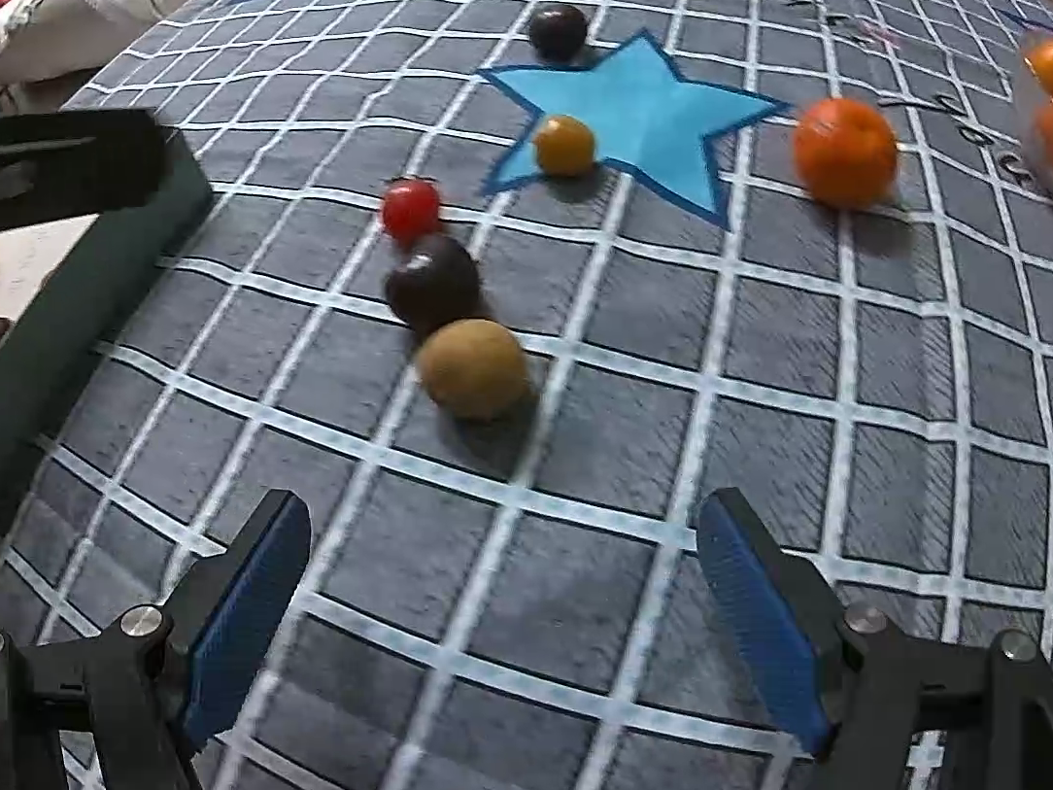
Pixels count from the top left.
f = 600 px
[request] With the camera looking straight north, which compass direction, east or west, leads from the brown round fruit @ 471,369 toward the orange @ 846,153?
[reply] east
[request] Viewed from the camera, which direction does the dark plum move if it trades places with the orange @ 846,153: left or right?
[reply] right
